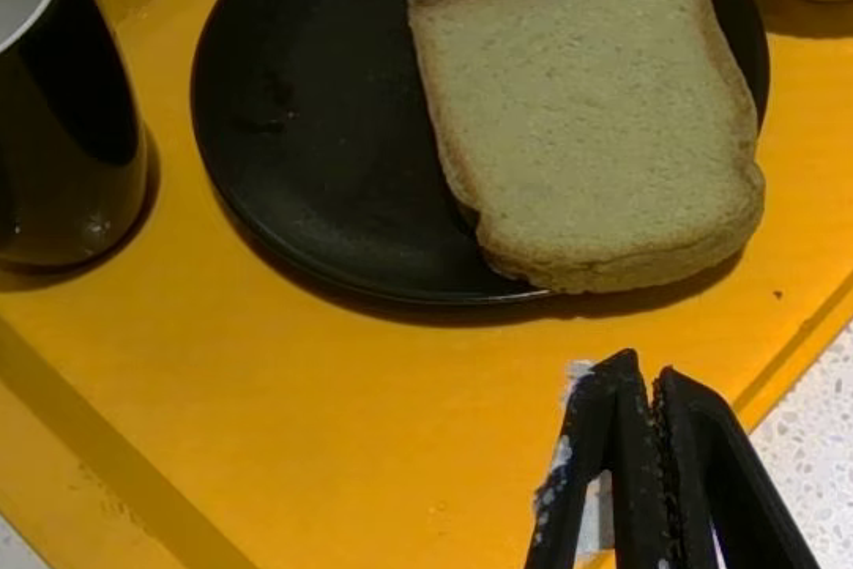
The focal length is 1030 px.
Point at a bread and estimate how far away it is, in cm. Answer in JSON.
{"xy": [590, 104], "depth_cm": 34.9}
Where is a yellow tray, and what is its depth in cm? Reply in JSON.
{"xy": [254, 451], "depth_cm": 32.3}
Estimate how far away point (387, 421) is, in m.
0.328
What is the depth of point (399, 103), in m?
0.373
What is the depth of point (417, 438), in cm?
32.5
